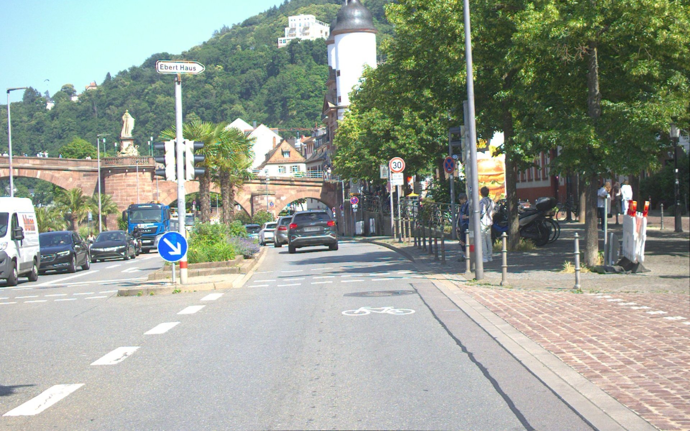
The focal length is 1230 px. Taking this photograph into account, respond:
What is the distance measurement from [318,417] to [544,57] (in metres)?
16.3

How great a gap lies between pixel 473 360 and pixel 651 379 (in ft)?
7.07

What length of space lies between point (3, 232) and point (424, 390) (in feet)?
81.6

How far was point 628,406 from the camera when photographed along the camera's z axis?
8.69 m

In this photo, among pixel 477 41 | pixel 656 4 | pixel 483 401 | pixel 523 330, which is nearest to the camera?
pixel 483 401

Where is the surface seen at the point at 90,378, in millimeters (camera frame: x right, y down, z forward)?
(-2281, 1505, 11154)

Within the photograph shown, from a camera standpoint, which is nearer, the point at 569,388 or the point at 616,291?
the point at 569,388

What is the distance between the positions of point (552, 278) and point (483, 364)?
11.9 metres

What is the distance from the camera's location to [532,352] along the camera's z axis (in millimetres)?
12003

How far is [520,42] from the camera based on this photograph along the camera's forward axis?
25.2 m

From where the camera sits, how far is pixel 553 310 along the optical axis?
53.7 ft

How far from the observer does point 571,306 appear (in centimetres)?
1680

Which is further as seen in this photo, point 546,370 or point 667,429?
point 546,370

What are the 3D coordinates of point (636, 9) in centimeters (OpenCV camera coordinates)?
(514, -351, 2149)

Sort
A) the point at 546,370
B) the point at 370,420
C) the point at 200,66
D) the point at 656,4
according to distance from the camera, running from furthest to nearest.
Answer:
the point at 200,66 → the point at 656,4 → the point at 546,370 → the point at 370,420

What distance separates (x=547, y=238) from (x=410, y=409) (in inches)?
939

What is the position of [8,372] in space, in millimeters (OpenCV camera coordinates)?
(-3224, 1552, 11876)

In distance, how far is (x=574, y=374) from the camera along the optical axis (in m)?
10.4

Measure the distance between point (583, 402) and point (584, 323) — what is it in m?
5.56

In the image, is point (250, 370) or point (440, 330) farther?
point (440, 330)

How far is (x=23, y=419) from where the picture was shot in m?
8.93

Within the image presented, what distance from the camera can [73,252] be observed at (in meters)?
41.4

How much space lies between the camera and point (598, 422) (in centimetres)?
815
